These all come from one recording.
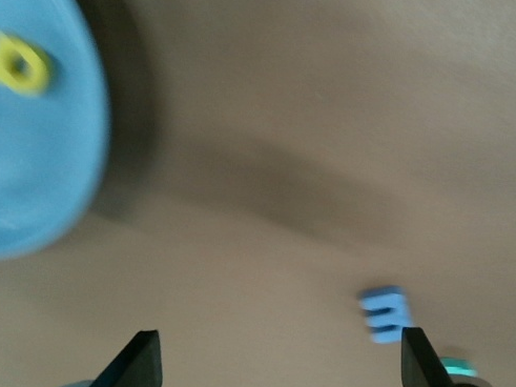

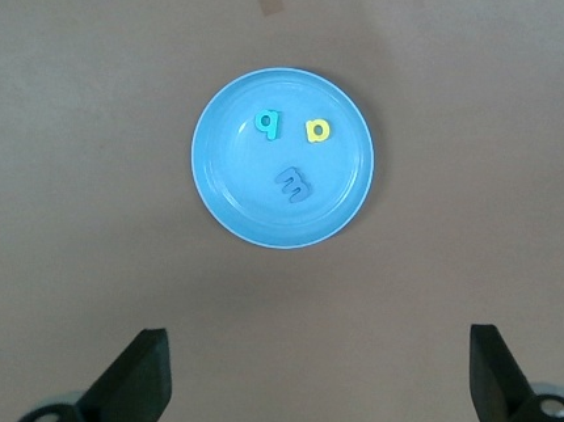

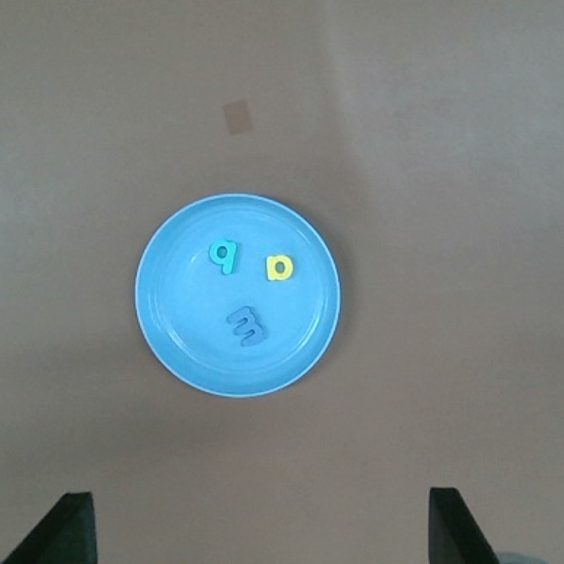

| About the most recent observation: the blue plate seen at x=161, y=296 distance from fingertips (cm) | 41.8 |
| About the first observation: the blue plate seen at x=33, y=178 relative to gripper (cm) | 14.4 left; 5.9 up; 6.7 forward |
